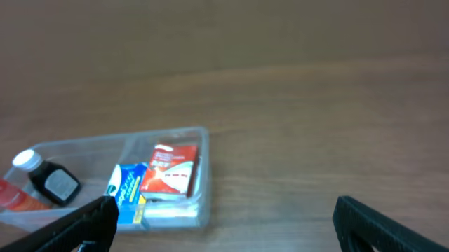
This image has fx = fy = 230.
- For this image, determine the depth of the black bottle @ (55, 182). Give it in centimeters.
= 38.1
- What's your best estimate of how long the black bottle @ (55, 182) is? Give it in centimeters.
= 11.6
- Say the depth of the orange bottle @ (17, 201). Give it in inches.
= 13.2
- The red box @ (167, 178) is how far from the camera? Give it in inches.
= 12.9
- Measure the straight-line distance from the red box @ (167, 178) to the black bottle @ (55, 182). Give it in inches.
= 8.3
